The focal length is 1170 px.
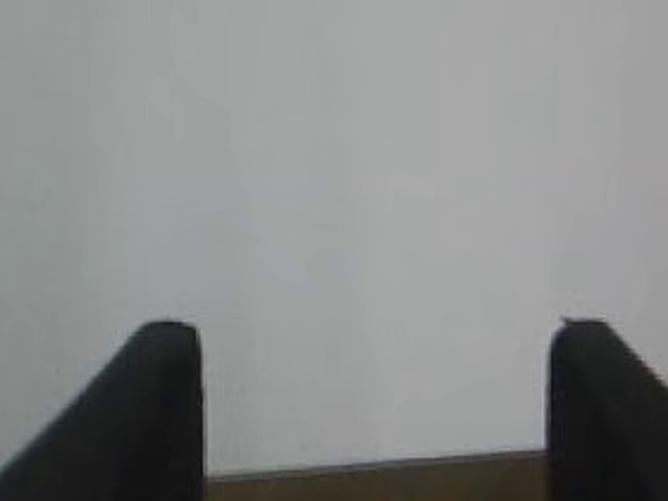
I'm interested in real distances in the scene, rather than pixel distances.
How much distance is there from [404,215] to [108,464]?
259mm

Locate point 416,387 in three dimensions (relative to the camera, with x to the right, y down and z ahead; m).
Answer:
(0.023, 0.038, 0.336)

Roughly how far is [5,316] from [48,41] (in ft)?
0.28

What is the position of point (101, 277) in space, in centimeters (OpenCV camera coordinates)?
(-6.6, 0.7, 34.0)

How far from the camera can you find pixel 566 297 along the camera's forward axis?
34.4cm

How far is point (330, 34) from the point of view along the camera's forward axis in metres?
0.36

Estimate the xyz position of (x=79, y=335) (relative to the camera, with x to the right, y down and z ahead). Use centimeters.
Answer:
(-7.1, 2.3, 33.5)

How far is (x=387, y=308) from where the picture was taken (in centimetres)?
34.1

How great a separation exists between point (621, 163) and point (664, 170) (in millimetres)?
13

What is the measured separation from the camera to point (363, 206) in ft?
1.15

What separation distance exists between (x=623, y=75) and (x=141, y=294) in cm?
16.3

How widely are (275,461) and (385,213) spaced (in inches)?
3.02

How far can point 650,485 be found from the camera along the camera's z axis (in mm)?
90

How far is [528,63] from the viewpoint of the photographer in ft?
1.20

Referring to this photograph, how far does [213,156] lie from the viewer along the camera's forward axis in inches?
13.82

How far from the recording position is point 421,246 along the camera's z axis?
13.65 inches

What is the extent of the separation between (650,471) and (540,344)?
0.828ft

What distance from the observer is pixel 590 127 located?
35.9 cm
